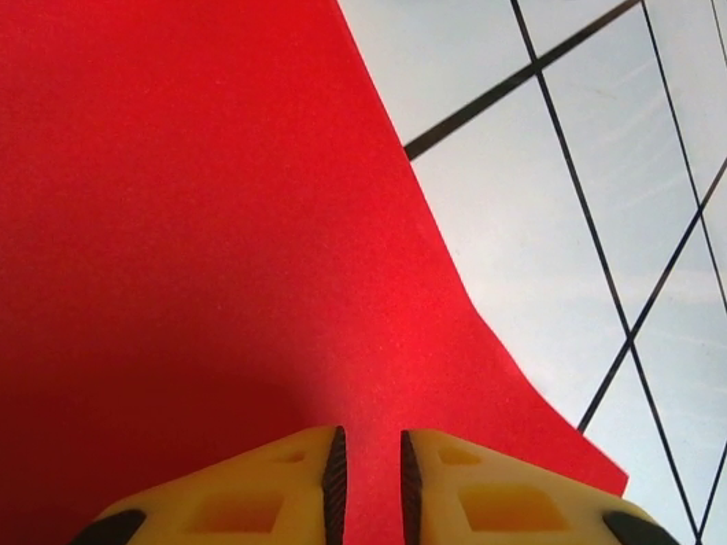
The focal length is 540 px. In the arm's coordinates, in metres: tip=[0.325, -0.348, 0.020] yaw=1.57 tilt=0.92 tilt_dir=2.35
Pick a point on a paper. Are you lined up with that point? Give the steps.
Paper: at (176, 199)
Going straight down, the gripper lands at: (333, 443)
Offset right in the picture ≈ -0.032 m
Offset up in the picture ≈ 0.041 m
Picture right, in the arm's axes = (cos(yaw), sin(yaw)) = (cos(1.57), sin(1.57)) = (0.001, 1.000)
Picture up, in the arm's axes = (-sin(yaw), cos(yaw)) = (-1.000, 0.001)
Move = offset right × picture right + offset up × picture up = -0.032 × (0.001, 1.000) + 0.041 × (-1.000, 0.001) = (-0.041, -0.032) m
New position = tip + move = (0.325, -0.348) + (-0.041, -0.032) = (0.284, -0.380) m
Length of the move = √((-0.041)² + (-0.032)²) = 0.052 m
Lined up (within 0.02 m)? 0.052 ≥ 0.02, so no
